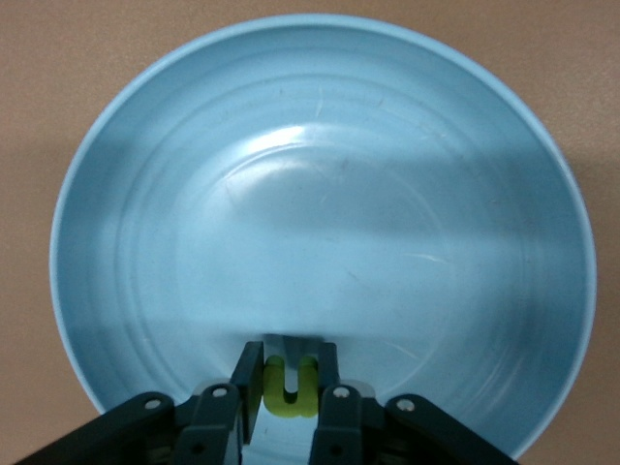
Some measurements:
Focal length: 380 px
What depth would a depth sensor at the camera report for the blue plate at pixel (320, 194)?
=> about 15 cm
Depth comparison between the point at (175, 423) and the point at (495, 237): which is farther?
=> the point at (495, 237)
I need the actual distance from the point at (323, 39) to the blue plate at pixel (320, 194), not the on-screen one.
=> about 6 cm
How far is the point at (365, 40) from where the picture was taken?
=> about 12 cm
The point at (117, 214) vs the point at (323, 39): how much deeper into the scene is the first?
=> about 3 cm
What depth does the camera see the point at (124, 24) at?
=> about 15 cm
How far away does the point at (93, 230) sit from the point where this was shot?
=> about 15 cm
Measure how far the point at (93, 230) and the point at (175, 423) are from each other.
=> about 8 cm
